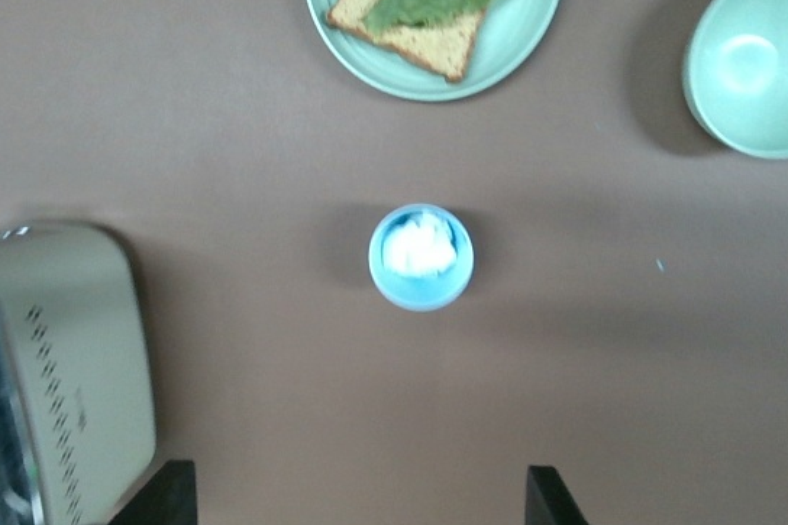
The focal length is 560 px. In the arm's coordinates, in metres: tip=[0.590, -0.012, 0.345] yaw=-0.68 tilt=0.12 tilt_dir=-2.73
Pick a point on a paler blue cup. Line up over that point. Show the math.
Paler blue cup: at (422, 256)
Spot straight below the gripper: (403, 292)
Offset right in the picture: about 0.015 m
Offset up in the picture: about 0.025 m
Picture right, in the arm's axes = (cos(yaw), sin(yaw)) = (cos(-0.68), sin(-0.68)) = (0.778, -0.629)
Picture up, in the arm's axes = (-sin(yaw), cos(yaw)) = (0.629, 0.778)
Move = offset right * picture right + offset up * picture up = 0.015 * (0.778, -0.629) + 0.025 * (0.629, 0.778) = (0.027, 0.010) m
Goal = tip + move = (0.590, -0.012) + (0.027, 0.010) = (0.617, -0.002) m
Distance to move = sqrt(0.027^2 + 0.010^2) = 0.029 m
Lined up already (within 0.02 m)? 0.029 >= 0.02, so no
